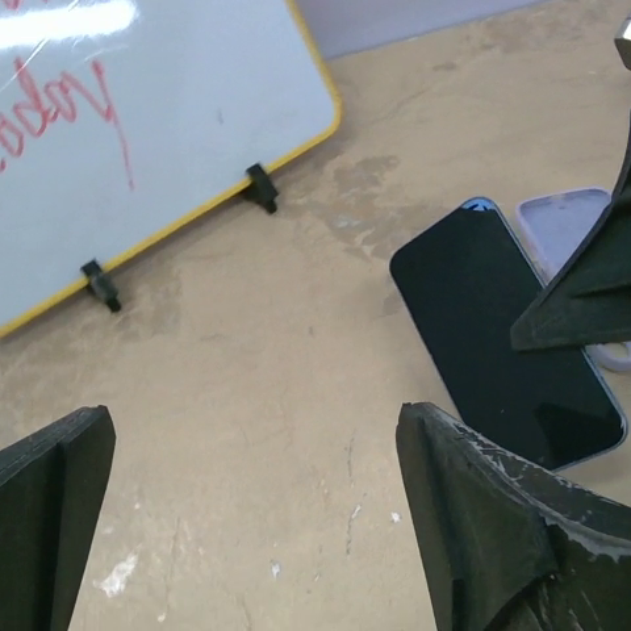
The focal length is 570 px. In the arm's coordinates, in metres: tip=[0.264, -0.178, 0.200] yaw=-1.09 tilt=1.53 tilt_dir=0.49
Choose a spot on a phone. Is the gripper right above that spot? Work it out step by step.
Phone: at (531, 397)
Going straight down, the gripper lands at: (320, 598)
Offset right in the picture ~ 0.115 m
Offset up in the picture ~ 0.078 m
Picture right, in the arm's axes = (cos(yaw), sin(yaw)) = (cos(-1.09), sin(-1.09)) = (0.462, -0.887)
Picture up, in the arm's axes = (-sin(yaw), cos(yaw)) = (0.887, 0.462)
Move = offset right * picture right + offset up * picture up = 0.115 * (0.462, -0.887) + 0.078 * (0.887, 0.462) = (0.122, -0.066) m
Goal = tip + move = (0.264, -0.178) + (0.122, -0.066) = (0.386, -0.244) m
Distance to move = sqrt(0.122**2 + (-0.066)**2) = 0.139 m
Lined up (within 0.02 m)? 0.139 >= 0.02, so no
